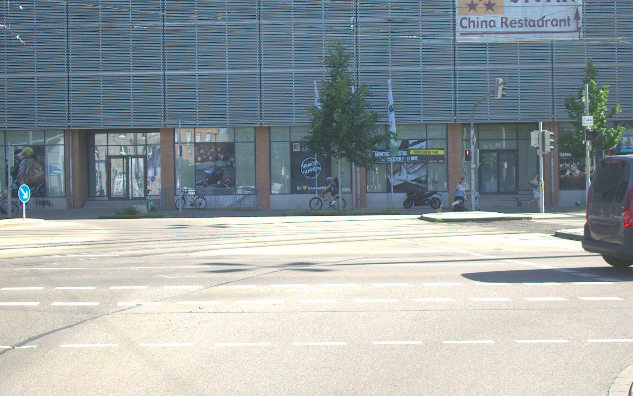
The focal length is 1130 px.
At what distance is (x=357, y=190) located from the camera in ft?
207

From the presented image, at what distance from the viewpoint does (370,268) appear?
17607mm

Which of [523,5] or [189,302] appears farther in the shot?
[523,5]

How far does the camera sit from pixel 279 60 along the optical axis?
62546 mm

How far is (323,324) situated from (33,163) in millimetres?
54652

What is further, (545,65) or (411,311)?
(545,65)

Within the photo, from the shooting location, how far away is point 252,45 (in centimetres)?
6267

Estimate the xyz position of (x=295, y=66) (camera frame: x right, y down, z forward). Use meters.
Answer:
(-1.05, -7.01, 62.58)

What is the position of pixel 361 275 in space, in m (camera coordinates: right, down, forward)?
(0.69, 1.17, 16.49)

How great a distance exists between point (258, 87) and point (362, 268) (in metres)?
45.8

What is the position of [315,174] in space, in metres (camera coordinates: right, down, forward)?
(0.03, -1.11, 63.17)

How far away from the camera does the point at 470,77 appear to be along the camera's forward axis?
62148 millimetres

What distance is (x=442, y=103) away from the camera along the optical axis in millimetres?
62316

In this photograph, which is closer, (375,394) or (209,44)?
(375,394)

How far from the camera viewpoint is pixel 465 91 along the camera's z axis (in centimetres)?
6218

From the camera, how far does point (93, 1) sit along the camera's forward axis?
6327cm

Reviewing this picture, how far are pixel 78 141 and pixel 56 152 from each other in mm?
1424

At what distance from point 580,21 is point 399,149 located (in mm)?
12041

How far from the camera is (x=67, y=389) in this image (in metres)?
8.11

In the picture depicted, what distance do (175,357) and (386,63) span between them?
5363cm

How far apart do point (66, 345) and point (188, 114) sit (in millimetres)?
53302

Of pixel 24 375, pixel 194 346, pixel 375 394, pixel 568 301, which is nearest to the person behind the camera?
pixel 375 394

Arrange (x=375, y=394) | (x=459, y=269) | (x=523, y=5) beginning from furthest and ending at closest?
(x=523, y=5) > (x=459, y=269) > (x=375, y=394)
